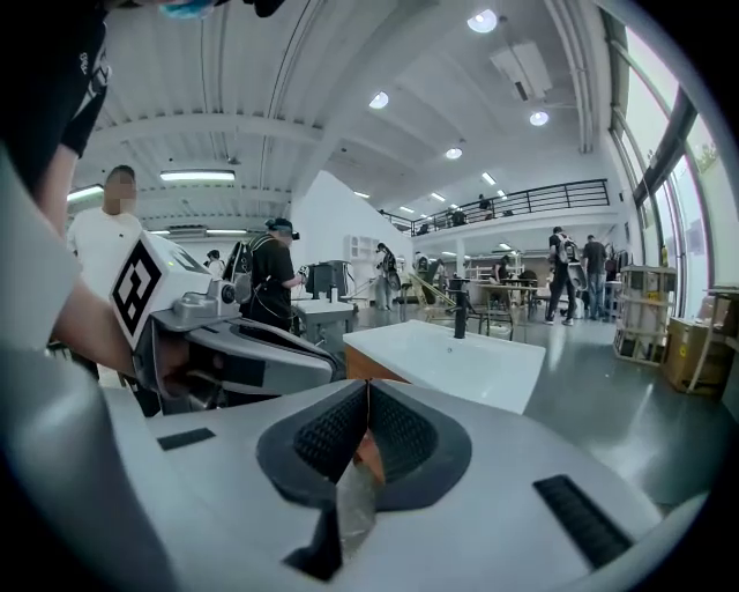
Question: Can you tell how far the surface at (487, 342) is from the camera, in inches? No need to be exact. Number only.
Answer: 20

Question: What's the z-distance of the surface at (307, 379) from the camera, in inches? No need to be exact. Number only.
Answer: 4

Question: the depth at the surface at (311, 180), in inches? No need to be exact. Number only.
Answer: 99

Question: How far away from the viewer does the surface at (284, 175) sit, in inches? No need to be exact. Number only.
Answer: 100

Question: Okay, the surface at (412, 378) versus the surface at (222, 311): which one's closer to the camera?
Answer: surface at (222, 311)

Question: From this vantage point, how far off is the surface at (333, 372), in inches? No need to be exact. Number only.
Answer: 4

